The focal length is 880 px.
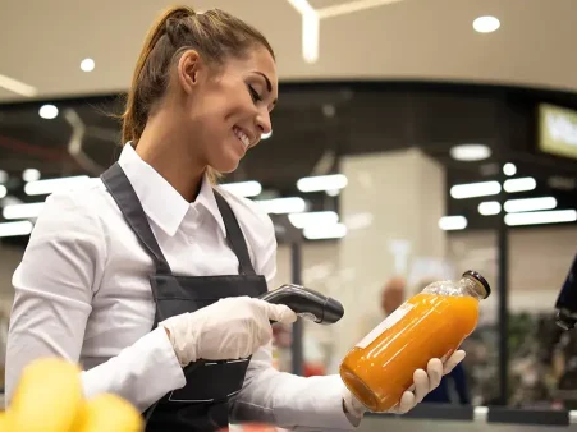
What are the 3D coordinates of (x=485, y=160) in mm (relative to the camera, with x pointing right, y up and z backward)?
(1595, 451, -7124)

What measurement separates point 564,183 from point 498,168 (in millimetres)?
714

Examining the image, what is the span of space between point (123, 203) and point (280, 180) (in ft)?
20.3

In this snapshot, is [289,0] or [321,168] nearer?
[289,0]

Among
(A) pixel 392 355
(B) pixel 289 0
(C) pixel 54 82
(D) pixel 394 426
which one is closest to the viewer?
(A) pixel 392 355

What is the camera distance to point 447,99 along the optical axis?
23.4ft

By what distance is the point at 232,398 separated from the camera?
1.39m

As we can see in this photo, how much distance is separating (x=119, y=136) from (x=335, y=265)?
18.7 feet

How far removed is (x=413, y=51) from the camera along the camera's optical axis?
6.29m

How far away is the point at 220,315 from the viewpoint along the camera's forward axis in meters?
1.15

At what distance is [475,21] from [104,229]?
15.7 feet

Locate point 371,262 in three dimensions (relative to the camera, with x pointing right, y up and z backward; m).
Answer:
(0.68, -0.38, -7.21)

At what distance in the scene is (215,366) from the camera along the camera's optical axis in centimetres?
130

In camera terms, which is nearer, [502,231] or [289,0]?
[289,0]

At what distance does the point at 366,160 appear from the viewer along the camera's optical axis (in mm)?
7373

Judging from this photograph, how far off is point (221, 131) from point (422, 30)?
4648 mm

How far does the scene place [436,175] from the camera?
7.26 metres

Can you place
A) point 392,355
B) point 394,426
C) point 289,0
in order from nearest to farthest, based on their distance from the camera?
point 392,355, point 394,426, point 289,0

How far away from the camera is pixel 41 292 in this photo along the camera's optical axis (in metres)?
1.20

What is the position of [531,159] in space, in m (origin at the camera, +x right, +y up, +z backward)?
(1.99, 0.47, -7.18)

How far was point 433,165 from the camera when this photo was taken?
7274 mm

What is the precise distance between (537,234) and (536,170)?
1.74 ft

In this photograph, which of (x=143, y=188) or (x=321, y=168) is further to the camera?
(x=321, y=168)
